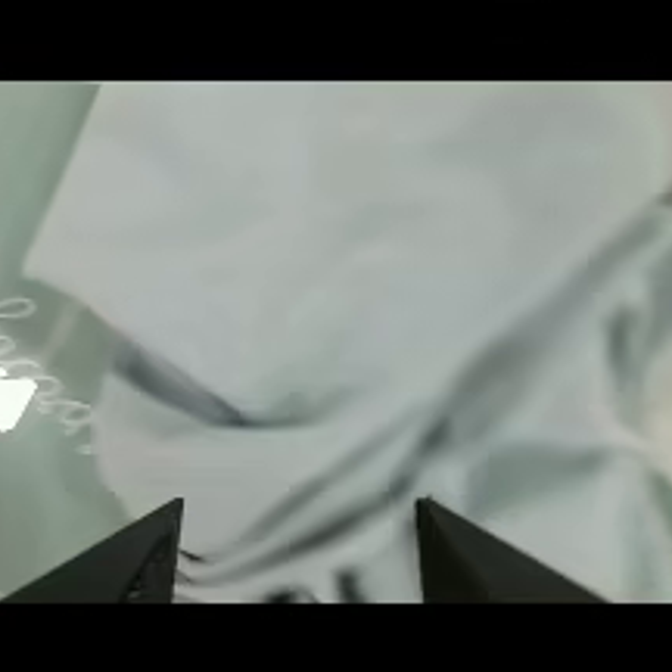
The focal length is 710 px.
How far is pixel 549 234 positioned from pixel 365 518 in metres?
0.14

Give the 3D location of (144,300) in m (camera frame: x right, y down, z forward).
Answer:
(-0.082, -0.015, 0.303)

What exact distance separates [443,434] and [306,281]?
8.3cm

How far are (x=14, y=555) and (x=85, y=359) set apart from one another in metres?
0.12

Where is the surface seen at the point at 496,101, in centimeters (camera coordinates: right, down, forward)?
(5.7, -8.4, 26.5)

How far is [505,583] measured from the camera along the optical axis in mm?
140

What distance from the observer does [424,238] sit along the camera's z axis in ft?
0.91

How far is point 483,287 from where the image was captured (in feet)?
0.91

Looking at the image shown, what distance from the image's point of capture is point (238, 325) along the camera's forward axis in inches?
11.72

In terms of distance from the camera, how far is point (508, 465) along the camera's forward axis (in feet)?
0.95

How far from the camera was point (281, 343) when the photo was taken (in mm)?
296

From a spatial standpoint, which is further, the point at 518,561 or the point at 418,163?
the point at 418,163

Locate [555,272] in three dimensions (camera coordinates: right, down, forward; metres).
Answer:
(0.081, -0.023, 0.272)

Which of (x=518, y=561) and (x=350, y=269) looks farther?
(x=350, y=269)

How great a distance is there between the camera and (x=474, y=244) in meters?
0.28

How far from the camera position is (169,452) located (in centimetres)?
31.4

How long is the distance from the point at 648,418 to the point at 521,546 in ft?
0.23

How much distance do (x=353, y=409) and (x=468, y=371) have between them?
49 millimetres

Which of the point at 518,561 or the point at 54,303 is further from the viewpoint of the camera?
the point at 54,303

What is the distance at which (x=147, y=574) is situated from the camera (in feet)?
0.51

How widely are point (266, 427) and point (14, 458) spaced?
0.447ft
